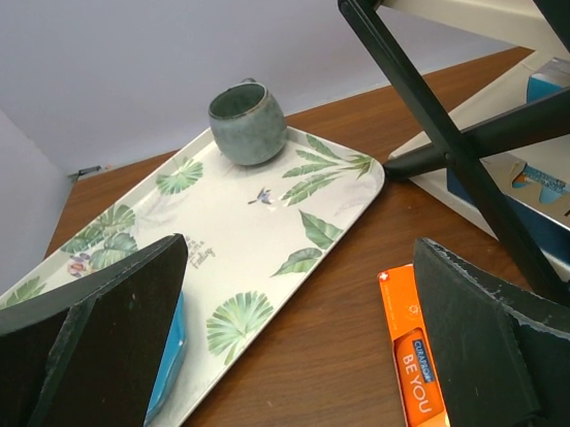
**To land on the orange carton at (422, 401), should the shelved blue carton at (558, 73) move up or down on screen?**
Down

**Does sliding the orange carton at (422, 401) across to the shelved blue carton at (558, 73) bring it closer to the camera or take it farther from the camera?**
Farther

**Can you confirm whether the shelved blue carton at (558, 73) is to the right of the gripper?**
Yes

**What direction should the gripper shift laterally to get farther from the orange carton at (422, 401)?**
Left

